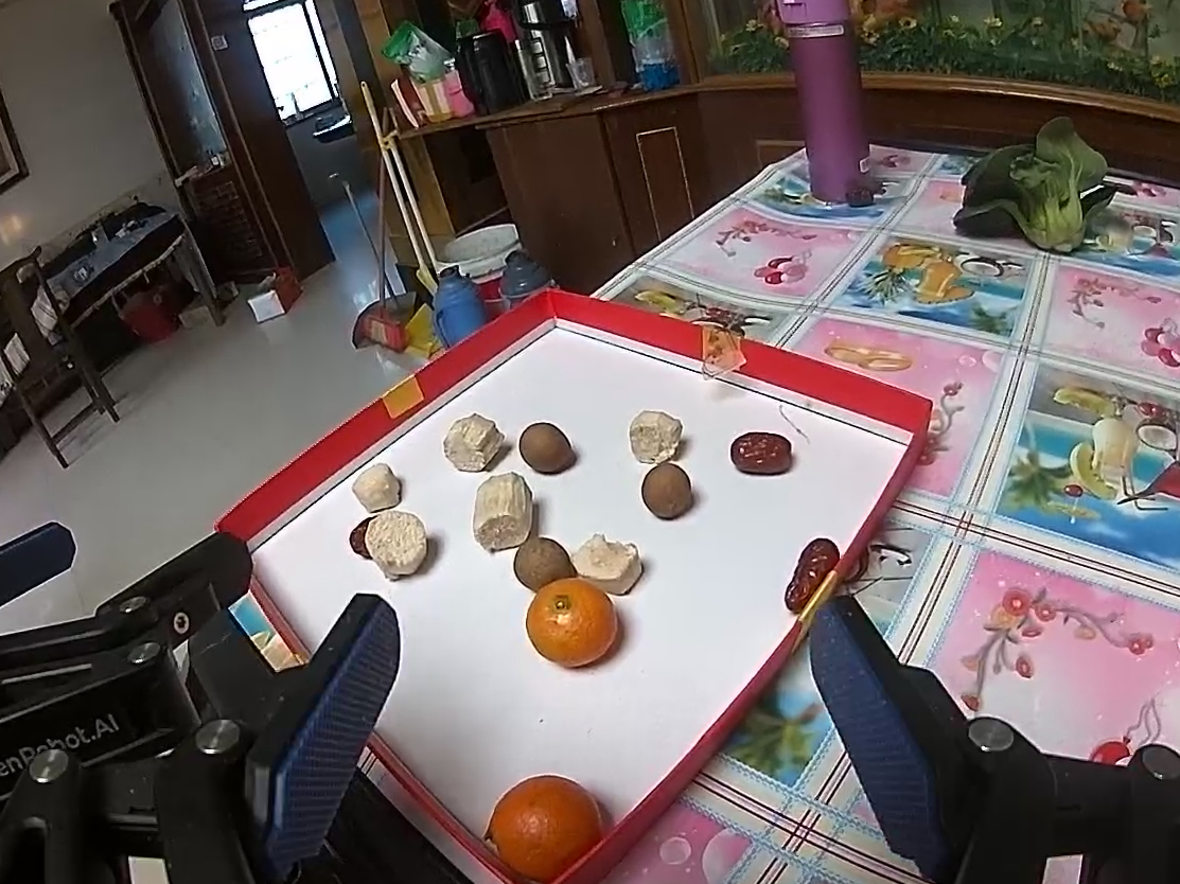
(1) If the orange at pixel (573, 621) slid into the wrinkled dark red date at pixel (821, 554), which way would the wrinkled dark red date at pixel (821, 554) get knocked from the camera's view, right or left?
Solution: right
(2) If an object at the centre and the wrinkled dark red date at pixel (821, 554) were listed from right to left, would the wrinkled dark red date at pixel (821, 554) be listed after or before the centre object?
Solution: before
